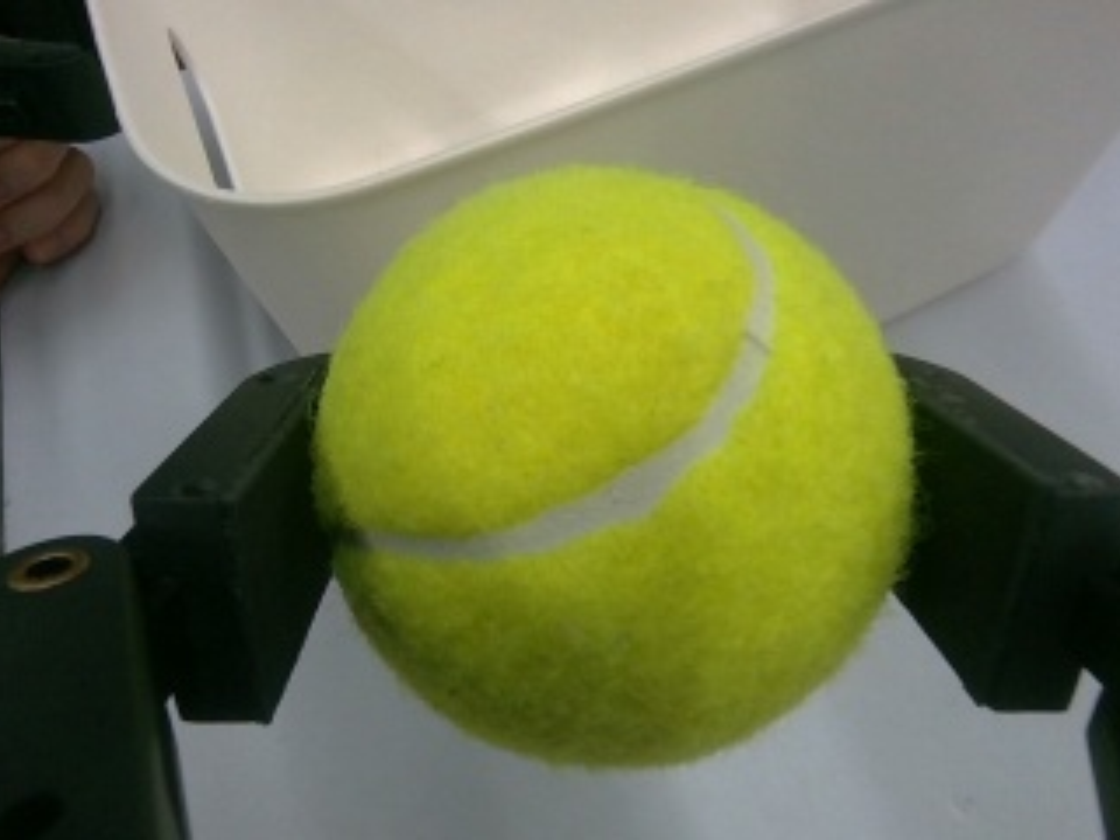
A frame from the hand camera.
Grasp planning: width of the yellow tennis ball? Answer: 6.3 centimetres.
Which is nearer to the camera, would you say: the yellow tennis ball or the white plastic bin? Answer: The yellow tennis ball.
